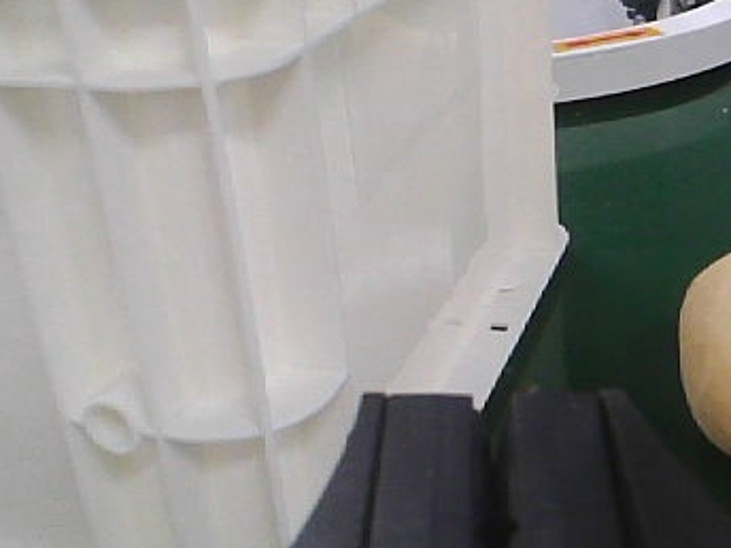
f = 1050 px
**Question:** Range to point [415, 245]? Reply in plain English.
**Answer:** Somewhere near 0.374 m.

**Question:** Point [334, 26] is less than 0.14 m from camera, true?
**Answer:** no

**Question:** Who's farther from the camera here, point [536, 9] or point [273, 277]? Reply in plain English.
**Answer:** Point [536, 9], I'd say.

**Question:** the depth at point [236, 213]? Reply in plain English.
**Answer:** The camera is 0.244 m from point [236, 213].

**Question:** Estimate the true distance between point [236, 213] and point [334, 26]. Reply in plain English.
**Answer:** They're about 0.056 m apart.

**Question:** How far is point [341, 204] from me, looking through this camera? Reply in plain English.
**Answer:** I'd estimate 0.301 m.

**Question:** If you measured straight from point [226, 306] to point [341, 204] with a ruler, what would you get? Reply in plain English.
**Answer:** My estimate is 0.057 m.

